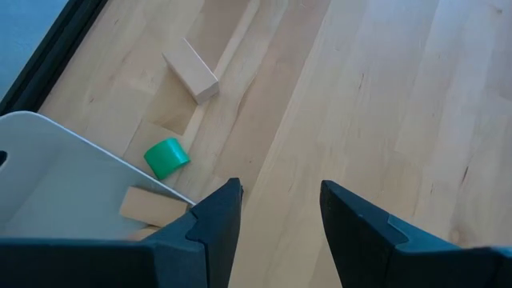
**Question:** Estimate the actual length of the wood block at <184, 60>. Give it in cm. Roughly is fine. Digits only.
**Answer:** 6

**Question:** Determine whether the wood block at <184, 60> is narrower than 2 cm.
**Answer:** no

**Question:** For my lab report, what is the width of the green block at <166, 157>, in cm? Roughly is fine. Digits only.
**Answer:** 4

